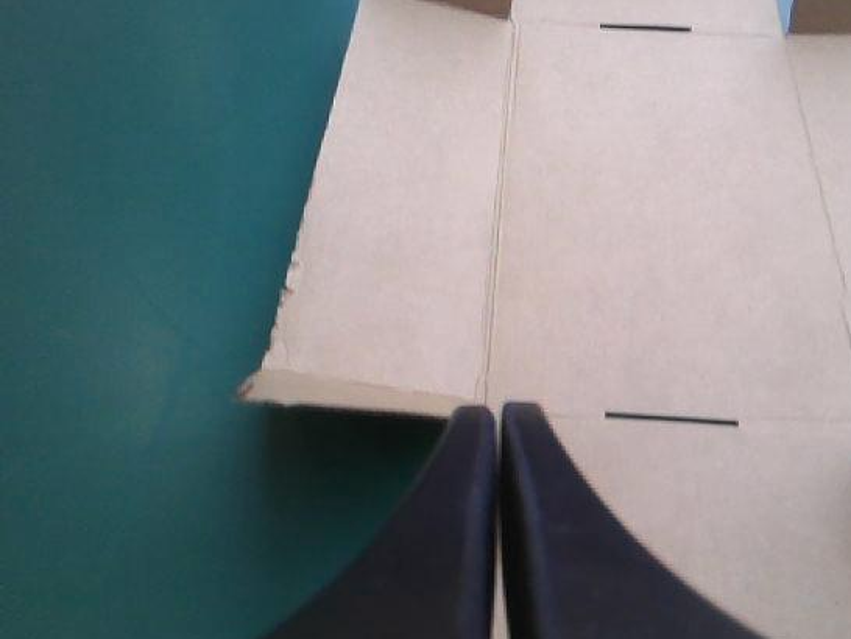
Query: How far past the fingertips, in the pointing direction, is the box near (x=655, y=218)? Measure in metres.
Result: 0.277 m.
Query: How far must I translate sideways so my jaws align with the box near (x=655, y=218)? Measure in metres.
Result: 0.085 m to the right.
